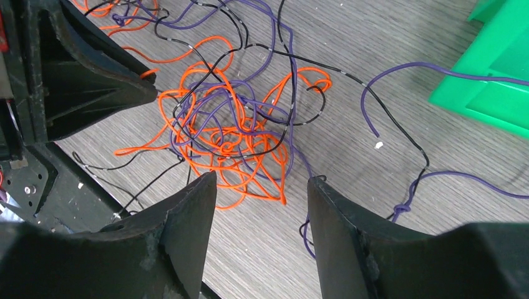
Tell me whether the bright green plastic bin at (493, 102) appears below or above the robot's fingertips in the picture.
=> In the picture, the bright green plastic bin at (493, 102) is above the robot's fingertips.
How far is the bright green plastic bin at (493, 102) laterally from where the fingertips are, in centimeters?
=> Around 11.0 cm right.
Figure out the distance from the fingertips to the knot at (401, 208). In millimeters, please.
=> Close to 102 mm.
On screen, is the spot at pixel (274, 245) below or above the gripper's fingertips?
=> In the photo, the spot at pixel (274, 245) is below the gripper's fingertips.
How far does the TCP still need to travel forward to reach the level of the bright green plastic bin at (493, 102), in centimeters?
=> Looks like 1.6 cm.
